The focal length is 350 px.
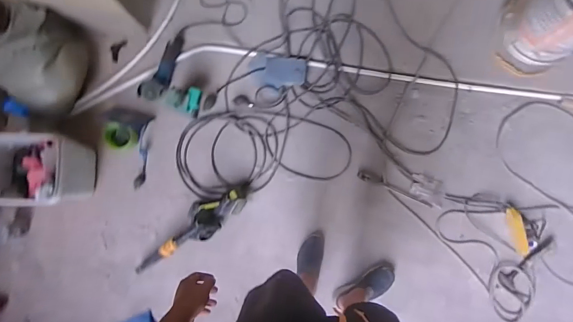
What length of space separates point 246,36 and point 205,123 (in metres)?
0.418

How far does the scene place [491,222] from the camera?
141.0 centimetres

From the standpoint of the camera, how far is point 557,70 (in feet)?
4.572

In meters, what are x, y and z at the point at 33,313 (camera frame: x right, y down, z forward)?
(-1.155, 0.698, 1.596)

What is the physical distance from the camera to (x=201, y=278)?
2.598ft

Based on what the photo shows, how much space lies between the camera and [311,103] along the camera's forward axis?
1.524m

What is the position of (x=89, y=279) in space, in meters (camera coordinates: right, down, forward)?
(-0.900, 0.543, 1.593)

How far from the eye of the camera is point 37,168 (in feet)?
4.511

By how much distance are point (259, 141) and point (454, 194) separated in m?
0.858

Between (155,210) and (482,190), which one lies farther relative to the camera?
(155,210)

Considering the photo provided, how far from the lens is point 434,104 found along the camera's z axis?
148.9 centimetres

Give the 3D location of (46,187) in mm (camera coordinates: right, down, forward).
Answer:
(-912, 101, 1340)

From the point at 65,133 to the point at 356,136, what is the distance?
119.6 cm

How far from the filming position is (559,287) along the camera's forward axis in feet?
4.436

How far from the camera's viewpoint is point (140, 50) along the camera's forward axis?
1.602m

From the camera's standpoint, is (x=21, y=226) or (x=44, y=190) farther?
(x=21, y=226)

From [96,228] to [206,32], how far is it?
0.993m

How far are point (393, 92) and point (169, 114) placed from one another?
97.5cm

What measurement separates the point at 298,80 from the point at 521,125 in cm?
94.3

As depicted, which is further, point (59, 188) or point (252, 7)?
point (252, 7)

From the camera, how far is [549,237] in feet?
4.509
